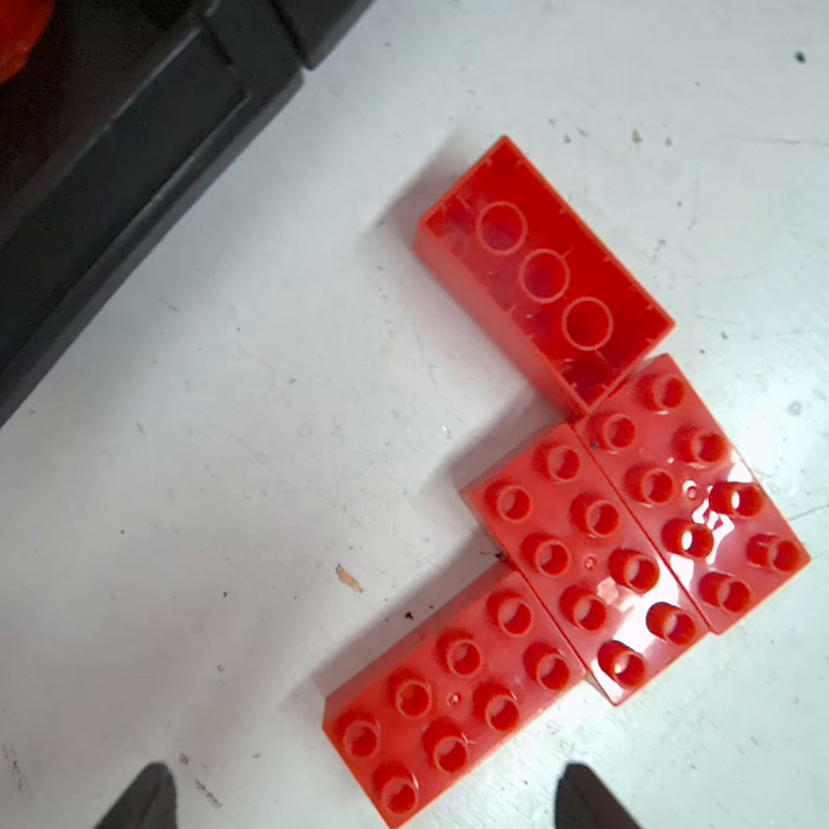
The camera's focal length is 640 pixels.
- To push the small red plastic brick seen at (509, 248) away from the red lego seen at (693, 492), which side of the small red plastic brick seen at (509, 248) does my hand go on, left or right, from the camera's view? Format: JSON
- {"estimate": "right"}
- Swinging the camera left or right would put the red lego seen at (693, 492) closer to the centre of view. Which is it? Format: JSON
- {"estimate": "right"}
